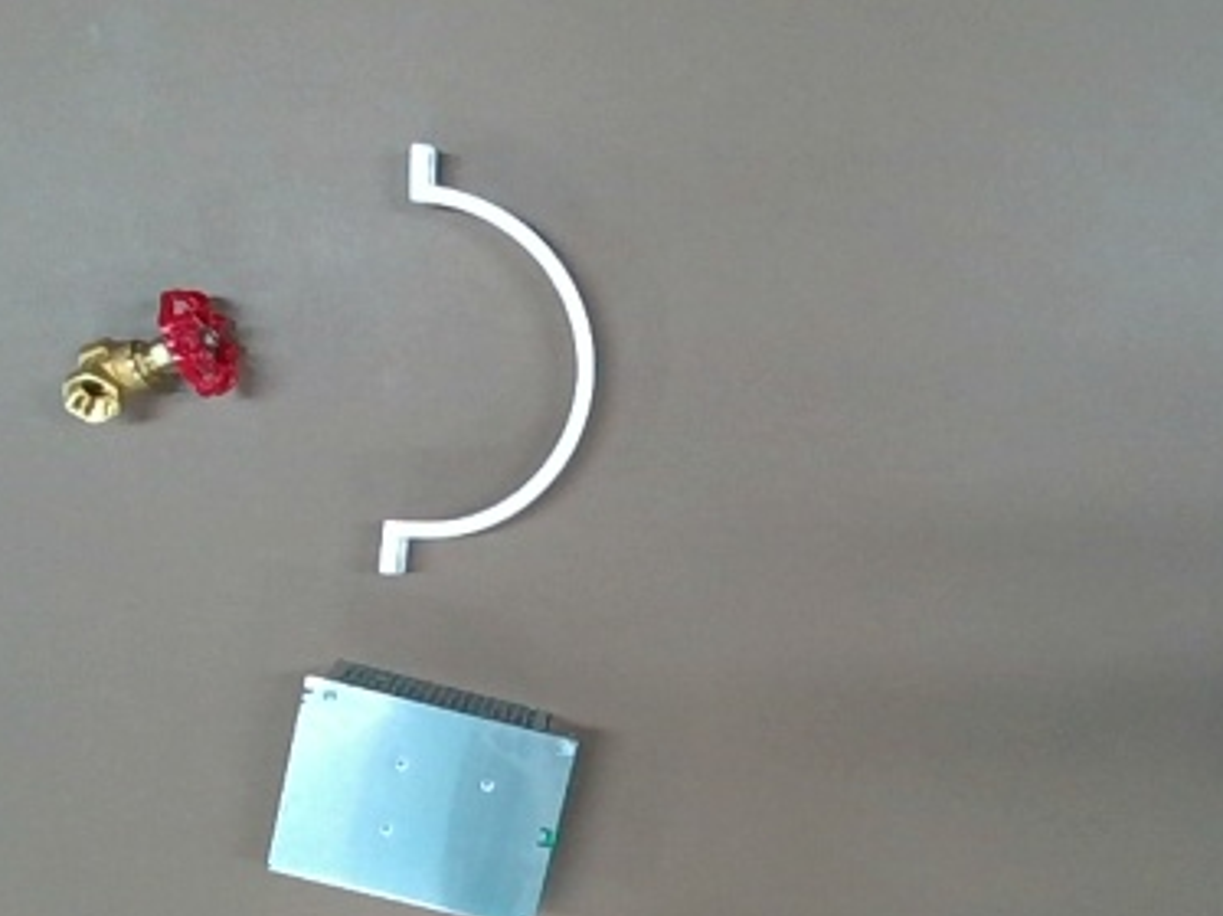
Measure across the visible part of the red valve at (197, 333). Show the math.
True size ~ 4.8 cm
Edge pixels: (184, 293), (218, 395)
Size in pixels = sqrt((218 - 184)**2 + (395 - 293)**2) = 108 px
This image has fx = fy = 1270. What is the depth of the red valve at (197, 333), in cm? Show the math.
Depth = focal length * true size / size in pixels = 1270 * 4.8 / 108 = 56.4 cm
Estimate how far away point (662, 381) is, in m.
0.602
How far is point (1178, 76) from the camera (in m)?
0.580
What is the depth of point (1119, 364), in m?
0.598
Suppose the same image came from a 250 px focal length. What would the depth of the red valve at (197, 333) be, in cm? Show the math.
Depth = focal length * true size / size in pixels = 250 * 4.8 / 108 = 11.1 cm
